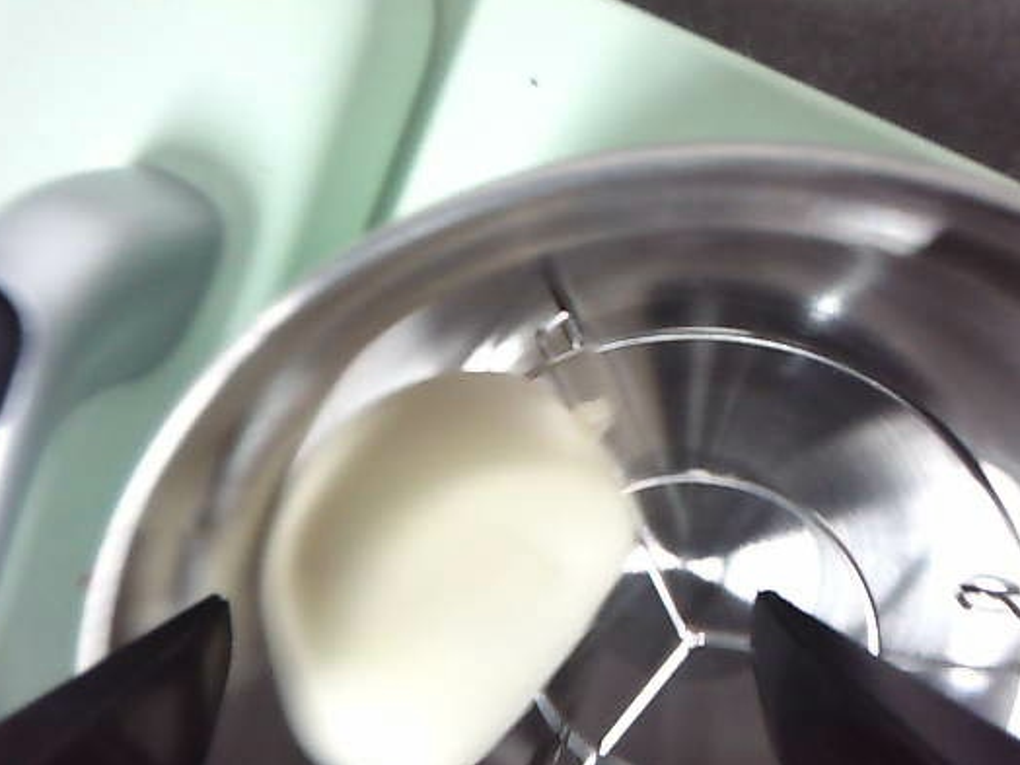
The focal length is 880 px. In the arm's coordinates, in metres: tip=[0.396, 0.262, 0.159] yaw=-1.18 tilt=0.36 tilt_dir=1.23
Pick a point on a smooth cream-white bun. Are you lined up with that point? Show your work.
Smooth cream-white bun: pixel (437, 573)
Spot straight below the gripper: (504, 613)
Error right in the picture: about -0.009 m
Error up in the picture: about 0.007 m
Picture right, in the arm's axes = (cos(yaw), sin(yaw)) = (cos(-1.18), sin(-1.18)) = (0.381, -0.925)
Picture up, in the arm's axes = (-sin(yaw), cos(yaw)) = (0.925, 0.381)
Move = error right * picture right + error up * picture up = -0.009 * (0.381, -0.925) + 0.007 * (0.925, 0.381) = (0.003, 0.011) m
Target = tip + move = (0.396, 0.262) + (0.003, 0.011) = (0.399, 0.273) m
Length of the move = sqrt(0.003^2 + 0.011^2) = 0.011 m
Lined up (within 0.02 m)? 0.011 < 0.02, so yes
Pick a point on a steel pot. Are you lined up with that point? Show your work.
Steel pot: pixel (826, 191)
Spot straight below the gripper: (504, 613)
Error right in the picture: about 0.041 m
Error up in the picture: about 0.060 m
Picture right, in the arm's axes = (cos(yaw), sin(yaw)) = (cos(-1.18), sin(-1.18)) = (0.381, -0.925)
Picture up, in the arm's axes = (-sin(yaw), cos(yaw)) = (0.925, 0.381)
Move = error right * picture right + error up * picture up = 0.041 * (0.381, -0.925) + 0.060 * (0.925, 0.381) = (0.071, -0.015) m
Target = tip + move = (0.396, 0.262) + (0.071, -0.015) = (0.467, 0.247) m
Length of the move = sqrt(0.071^2 + (-0.015)^2) = 0.073 m
Lined up (within 0.02 m)? 0.073 >= 0.02, so no
